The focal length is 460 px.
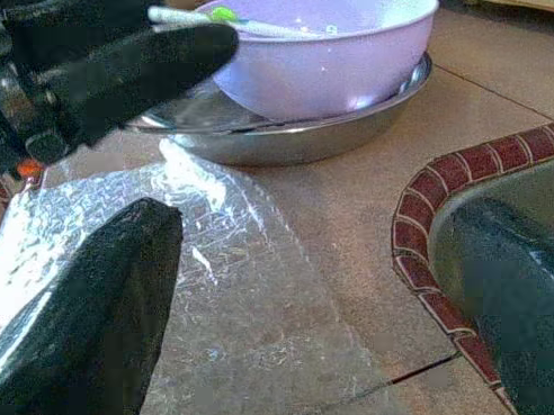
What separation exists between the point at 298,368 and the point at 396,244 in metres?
0.07

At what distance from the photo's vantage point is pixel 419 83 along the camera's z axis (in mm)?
233

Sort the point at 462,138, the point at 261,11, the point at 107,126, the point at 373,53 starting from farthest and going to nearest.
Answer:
1. the point at 261,11
2. the point at 462,138
3. the point at 373,53
4. the point at 107,126

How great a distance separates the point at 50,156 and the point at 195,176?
89 millimetres

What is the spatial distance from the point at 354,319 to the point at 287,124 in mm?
95

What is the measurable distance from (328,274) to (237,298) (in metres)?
0.04

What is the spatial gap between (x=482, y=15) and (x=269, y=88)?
305mm

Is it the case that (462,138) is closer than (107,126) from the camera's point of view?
No

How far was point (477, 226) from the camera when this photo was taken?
89mm

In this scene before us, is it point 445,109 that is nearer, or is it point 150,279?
point 150,279

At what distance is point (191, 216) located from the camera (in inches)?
8.37

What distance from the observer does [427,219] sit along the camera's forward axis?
0.20m

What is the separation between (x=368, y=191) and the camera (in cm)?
21.3

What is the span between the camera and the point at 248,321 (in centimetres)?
16.0

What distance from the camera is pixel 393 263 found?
6.87 inches

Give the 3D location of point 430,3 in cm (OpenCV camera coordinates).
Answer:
(8.3, -11.0, 23.7)

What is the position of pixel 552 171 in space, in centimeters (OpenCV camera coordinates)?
(14.8, -1.9, 24.0)

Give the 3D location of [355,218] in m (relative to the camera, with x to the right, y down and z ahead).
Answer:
(0.034, 0.005, 0.198)

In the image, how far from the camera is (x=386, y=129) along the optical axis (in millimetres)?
252

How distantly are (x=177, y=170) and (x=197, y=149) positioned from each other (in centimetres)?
2.1

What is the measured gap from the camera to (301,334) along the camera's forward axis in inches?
5.98

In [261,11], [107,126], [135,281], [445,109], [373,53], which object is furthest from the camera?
[261,11]

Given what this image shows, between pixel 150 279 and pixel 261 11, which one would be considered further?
pixel 261 11
